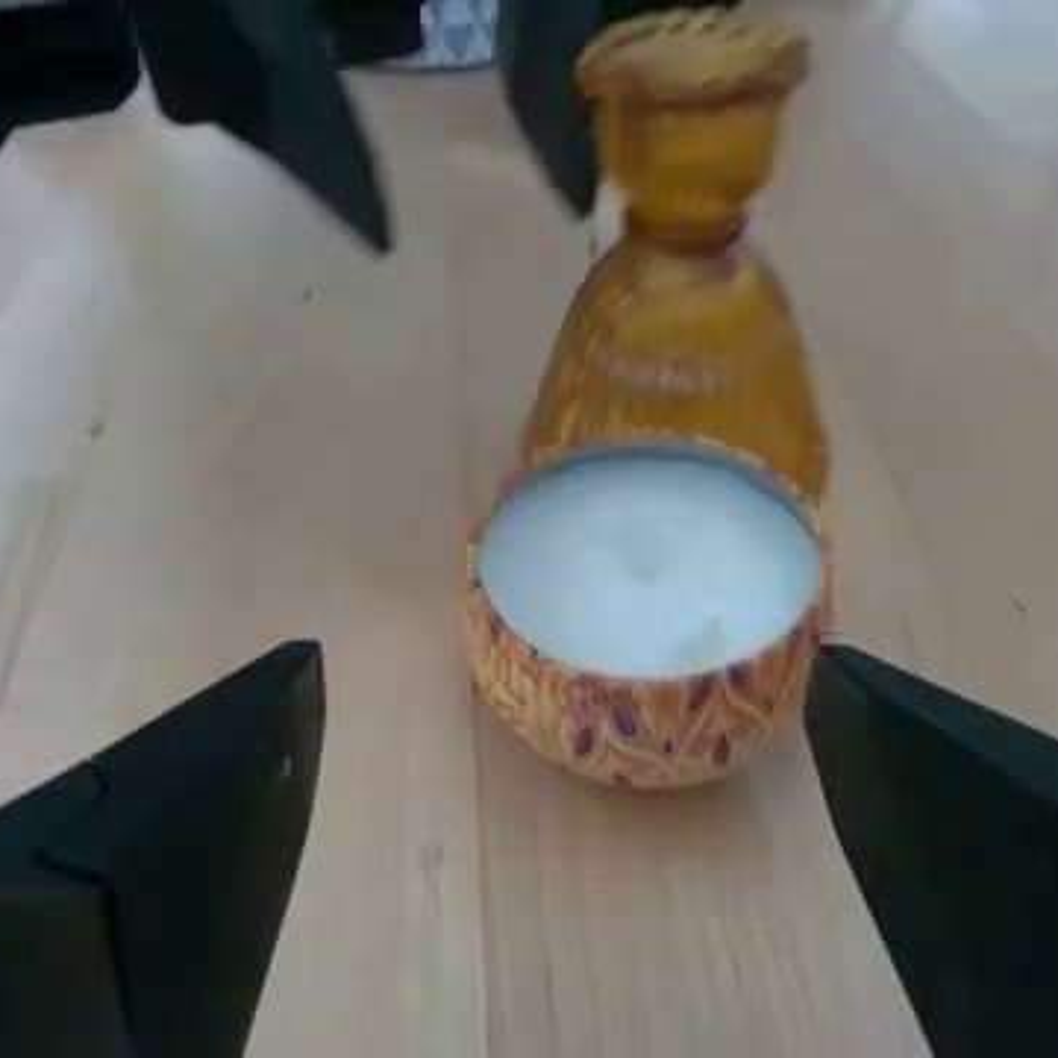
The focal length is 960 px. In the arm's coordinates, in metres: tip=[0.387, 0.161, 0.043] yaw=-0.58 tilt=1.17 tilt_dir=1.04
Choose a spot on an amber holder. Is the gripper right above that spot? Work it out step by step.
Amber holder: pixel (683, 280)
Going straight down, the gripper lands at: (601, 916)
Error right in the image ≈ 0.025 m
Error up in the image ≈ 0.088 m
Image right, in the arm's axes = (cos(yaw), sin(yaw)) = (cos(-0.58), sin(-0.58)) = (0.836, -0.548)
Image up, in the arm's axes = (-sin(yaw), cos(yaw)) = (0.548, 0.836)
Move = error right × image right + error up × image up = 0.025 × (0.836, -0.548) + 0.088 × (0.548, 0.836) = (0.069, 0.060) m
New position = tip + move = (0.387, 0.161) + (0.069, 0.060) = (0.456, 0.221) m
Distance to move = √(0.069² + 0.060²) = 0.091 m
Lined up (within 0.02 m)? 0.091 ≥ 0.02, so no
